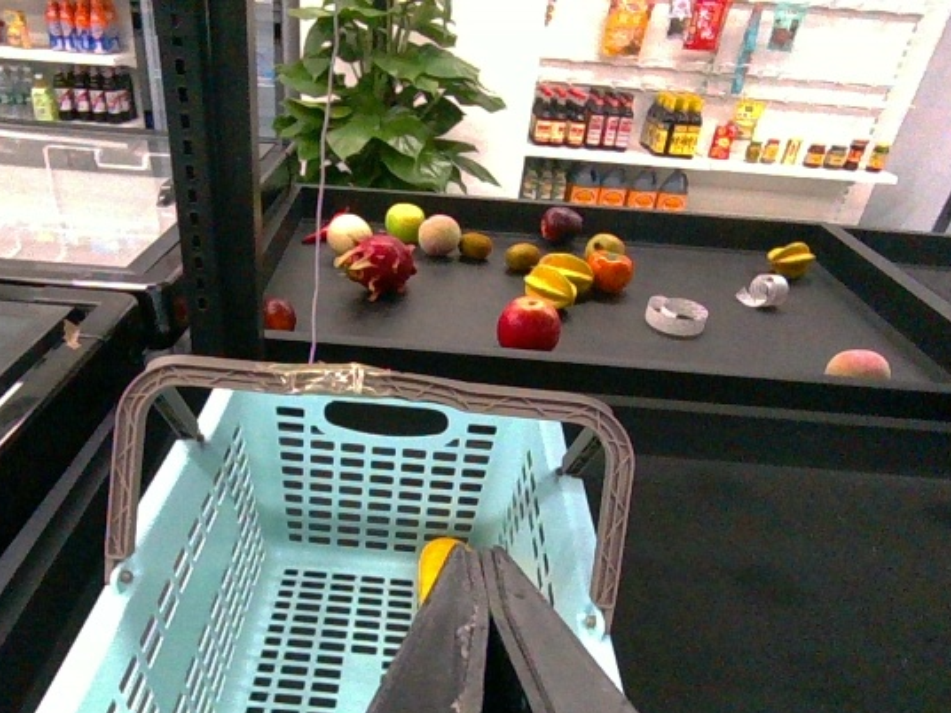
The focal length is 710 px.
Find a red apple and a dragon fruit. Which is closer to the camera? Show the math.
Red apple: pixel (531, 320), depth ~ 106.8 cm
Dragon fruit: pixel (380, 265), depth ~ 119.9 cm
Comparison: 106.8 < 119.9
Closer: red apple
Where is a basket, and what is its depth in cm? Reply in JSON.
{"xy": [243, 634], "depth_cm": 60.9}
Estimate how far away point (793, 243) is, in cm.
158.6
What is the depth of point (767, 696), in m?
0.610
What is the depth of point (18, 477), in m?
0.599
